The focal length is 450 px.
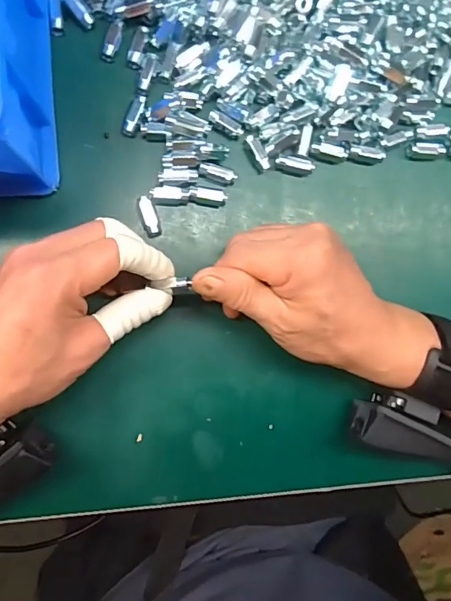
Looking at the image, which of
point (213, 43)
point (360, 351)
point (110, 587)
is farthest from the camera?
point (110, 587)

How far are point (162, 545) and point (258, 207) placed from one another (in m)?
0.313

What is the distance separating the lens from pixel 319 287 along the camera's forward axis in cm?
25.9

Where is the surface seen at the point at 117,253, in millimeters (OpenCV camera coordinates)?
(-60, -26, 251)

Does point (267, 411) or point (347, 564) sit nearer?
point (267, 411)

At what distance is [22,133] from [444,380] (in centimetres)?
30.2

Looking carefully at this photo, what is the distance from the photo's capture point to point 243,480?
1.088 feet

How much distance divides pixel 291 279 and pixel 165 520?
0.942 ft

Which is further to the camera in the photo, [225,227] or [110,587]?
[110,587]

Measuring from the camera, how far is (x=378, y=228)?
1.132 ft

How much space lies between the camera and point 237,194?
0.334 meters

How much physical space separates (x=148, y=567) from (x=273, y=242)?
1.075 ft

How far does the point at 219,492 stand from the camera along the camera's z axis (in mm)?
329

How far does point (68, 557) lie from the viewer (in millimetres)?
451

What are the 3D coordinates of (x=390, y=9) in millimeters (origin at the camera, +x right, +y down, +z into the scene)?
(121, -214, 316)

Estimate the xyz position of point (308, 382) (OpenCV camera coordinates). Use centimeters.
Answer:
(6.1, 5.9, 33.7)

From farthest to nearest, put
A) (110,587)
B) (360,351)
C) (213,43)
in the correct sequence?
(110,587)
(213,43)
(360,351)

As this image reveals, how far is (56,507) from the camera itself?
0.305 m

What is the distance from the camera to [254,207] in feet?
1.095

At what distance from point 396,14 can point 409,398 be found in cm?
27.6

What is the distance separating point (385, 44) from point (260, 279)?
0.679ft

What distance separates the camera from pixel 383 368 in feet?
0.944

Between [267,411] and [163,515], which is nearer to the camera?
[267,411]
